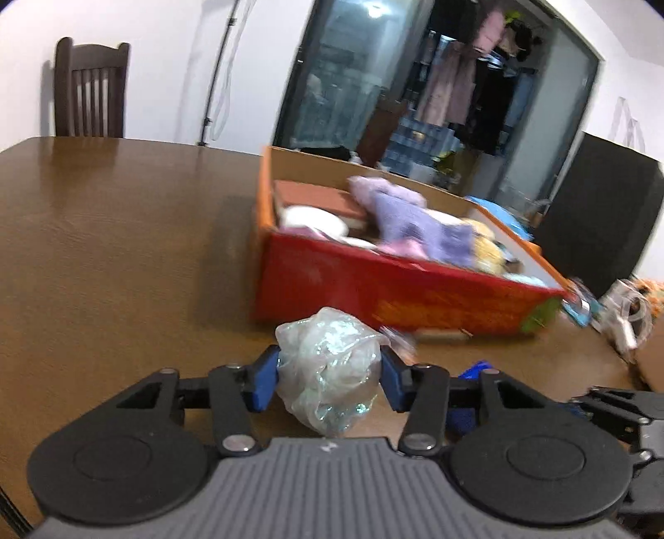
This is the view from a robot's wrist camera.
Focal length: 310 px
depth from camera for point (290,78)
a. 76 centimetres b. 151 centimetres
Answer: b
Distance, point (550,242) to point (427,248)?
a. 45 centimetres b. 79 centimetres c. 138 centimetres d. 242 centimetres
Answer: a
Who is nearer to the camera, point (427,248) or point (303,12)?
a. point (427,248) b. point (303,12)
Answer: a
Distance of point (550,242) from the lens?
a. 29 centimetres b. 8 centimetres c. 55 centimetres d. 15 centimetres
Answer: c
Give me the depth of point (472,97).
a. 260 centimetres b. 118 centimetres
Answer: a
